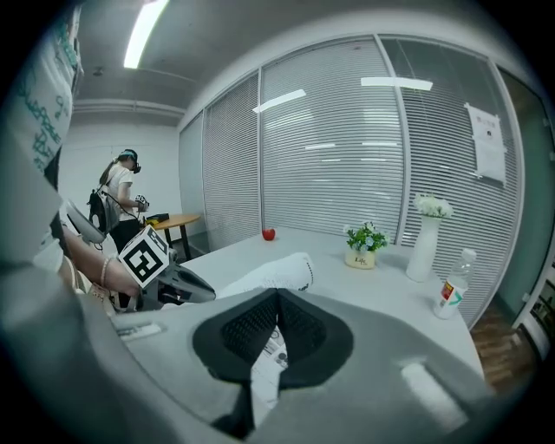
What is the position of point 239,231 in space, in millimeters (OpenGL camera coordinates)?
(-458, -89, -1515)

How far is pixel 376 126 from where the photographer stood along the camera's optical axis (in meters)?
0.61

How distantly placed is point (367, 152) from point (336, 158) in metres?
0.21

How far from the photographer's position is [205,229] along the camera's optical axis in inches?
79.30

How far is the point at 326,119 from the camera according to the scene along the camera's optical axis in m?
0.78

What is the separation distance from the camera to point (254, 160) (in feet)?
3.94

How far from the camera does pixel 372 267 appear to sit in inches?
17.92

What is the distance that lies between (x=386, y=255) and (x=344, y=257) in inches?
9.74

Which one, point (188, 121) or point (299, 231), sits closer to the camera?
point (299, 231)

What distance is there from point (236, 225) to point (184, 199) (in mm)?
1728

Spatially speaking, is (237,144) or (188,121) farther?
(188,121)

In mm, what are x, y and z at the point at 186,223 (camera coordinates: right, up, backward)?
(-1159, 4, -1463)

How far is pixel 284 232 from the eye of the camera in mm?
986

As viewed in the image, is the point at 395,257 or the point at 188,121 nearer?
the point at 395,257

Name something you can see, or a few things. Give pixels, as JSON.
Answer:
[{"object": "person", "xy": [121, 194]}, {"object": "lifted page", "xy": [272, 277]}]

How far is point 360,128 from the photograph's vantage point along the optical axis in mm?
678

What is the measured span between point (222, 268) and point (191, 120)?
279.5 cm

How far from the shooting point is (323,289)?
0.37 metres
